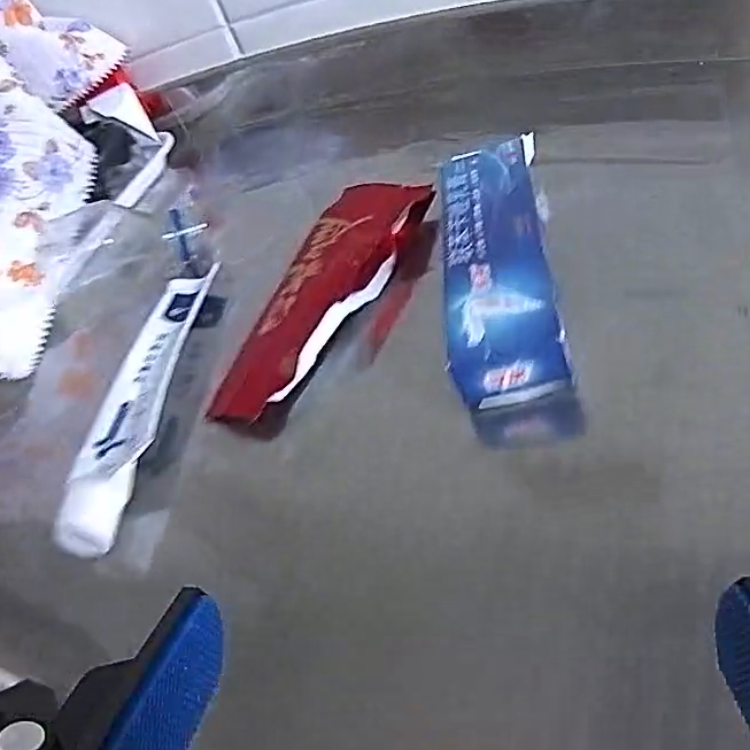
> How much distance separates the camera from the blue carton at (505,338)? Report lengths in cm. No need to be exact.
About 23 centimetres.
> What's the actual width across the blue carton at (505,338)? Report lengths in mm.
I'd estimate 38 millimetres.
